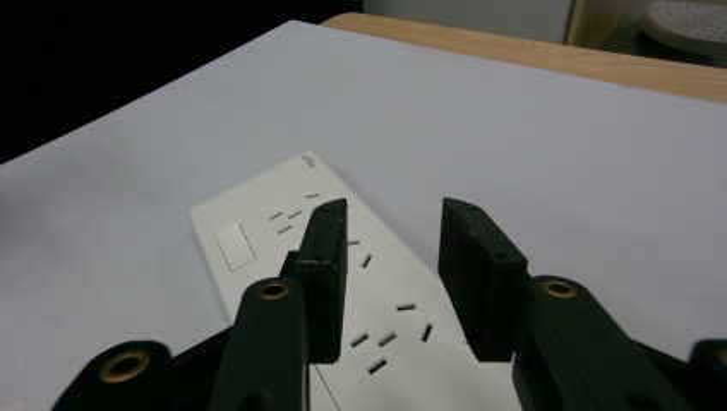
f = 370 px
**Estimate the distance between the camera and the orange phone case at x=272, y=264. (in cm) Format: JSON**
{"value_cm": null}

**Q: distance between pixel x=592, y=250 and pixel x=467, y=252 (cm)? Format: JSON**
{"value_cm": 13.5}

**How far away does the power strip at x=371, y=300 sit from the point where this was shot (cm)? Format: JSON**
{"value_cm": 15.8}

